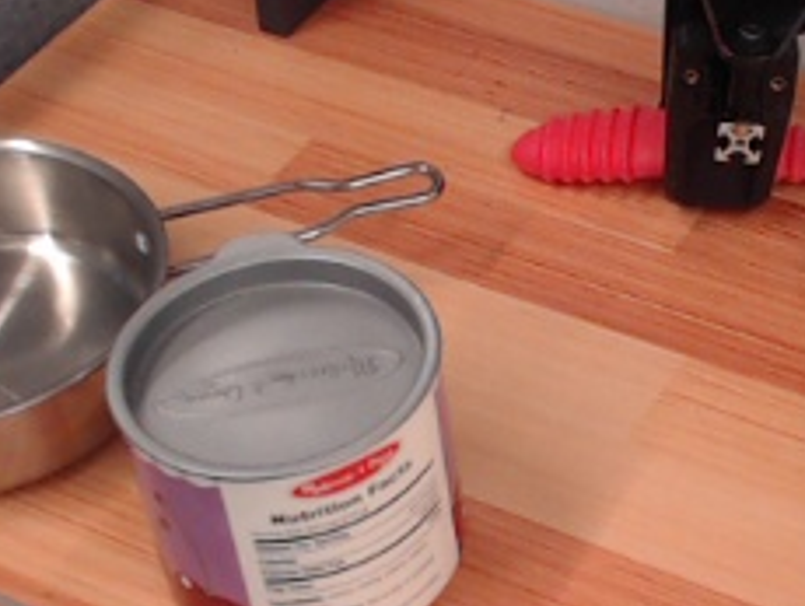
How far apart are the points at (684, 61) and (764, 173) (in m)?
0.04
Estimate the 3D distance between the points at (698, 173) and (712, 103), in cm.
2.8
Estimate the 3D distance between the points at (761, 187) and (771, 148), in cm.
1.6
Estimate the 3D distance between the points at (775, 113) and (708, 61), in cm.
2.1
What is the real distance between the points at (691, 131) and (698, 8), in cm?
4.5
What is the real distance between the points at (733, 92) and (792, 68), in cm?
2.3
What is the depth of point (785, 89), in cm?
48.6
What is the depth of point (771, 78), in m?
0.48
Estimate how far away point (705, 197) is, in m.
0.52
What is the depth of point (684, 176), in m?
0.51
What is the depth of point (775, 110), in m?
0.49
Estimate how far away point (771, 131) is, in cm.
49.4
